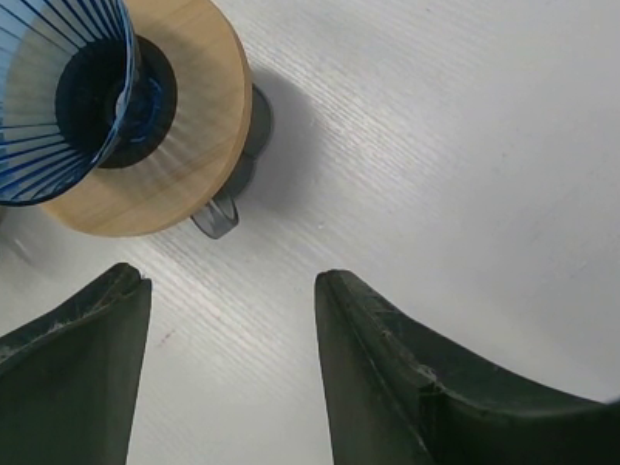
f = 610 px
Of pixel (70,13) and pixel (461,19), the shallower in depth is pixel (70,13).
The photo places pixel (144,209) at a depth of 25.4 cm.
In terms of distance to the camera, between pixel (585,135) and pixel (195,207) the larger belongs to pixel (585,135).
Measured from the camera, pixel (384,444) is 8.6 cm away.
